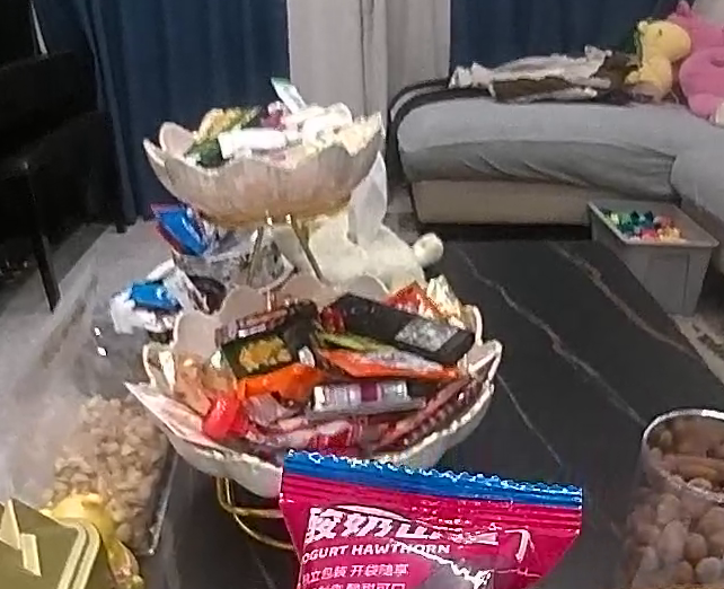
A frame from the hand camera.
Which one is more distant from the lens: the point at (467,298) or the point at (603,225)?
the point at (603,225)
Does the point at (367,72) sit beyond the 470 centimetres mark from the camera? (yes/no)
no
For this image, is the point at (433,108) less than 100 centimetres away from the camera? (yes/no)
no
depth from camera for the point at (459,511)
11.7 centimetres
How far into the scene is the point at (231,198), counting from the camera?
51.3 centimetres
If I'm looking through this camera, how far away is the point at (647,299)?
87.4 centimetres
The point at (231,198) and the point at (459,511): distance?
42.6 centimetres
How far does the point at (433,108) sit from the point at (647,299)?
125.9 centimetres
